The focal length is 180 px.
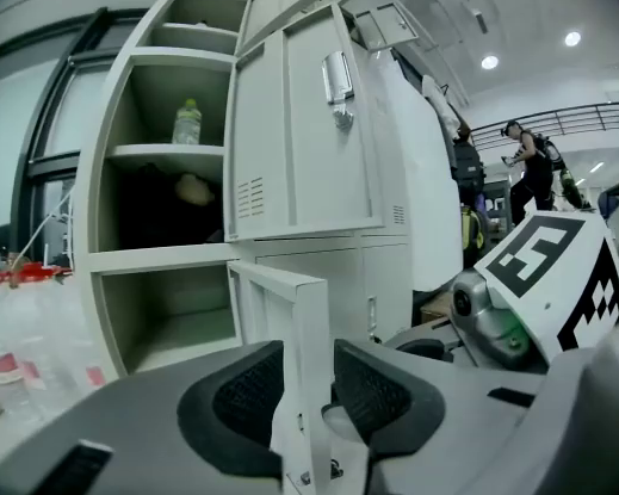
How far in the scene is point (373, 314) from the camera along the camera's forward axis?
0.52m

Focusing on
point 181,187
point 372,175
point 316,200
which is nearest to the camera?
point 372,175

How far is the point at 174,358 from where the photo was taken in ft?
1.07

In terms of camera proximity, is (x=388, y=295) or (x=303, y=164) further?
(x=388, y=295)

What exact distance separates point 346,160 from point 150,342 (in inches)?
24.36

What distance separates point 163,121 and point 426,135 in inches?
43.90

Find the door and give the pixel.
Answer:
(288, 321)

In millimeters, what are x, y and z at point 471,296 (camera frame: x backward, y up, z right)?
(-83, -28, 95)

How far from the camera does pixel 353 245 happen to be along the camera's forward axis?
1.550 ft

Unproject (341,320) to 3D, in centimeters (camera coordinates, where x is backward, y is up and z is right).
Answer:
(-44.4, -18.9, 8.4)

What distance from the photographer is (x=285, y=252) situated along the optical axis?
14.50 inches

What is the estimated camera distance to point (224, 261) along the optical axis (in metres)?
0.32

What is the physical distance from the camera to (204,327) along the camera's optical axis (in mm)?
493

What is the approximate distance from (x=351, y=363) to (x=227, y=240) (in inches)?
11.54

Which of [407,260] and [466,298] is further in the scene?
[407,260]

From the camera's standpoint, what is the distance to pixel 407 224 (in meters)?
0.65

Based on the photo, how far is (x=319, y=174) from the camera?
0.728 feet

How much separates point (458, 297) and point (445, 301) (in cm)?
83.8

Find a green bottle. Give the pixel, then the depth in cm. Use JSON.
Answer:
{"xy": [186, 121], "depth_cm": 36.8}
